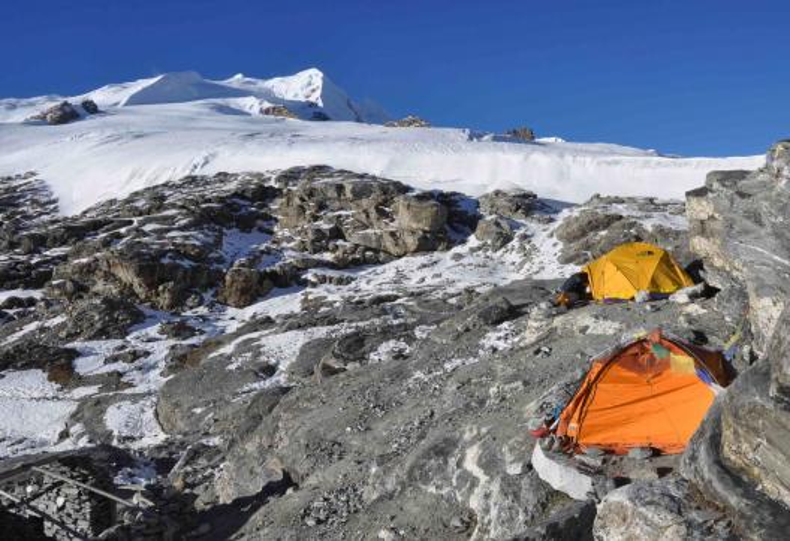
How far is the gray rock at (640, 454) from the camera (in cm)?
1061.3
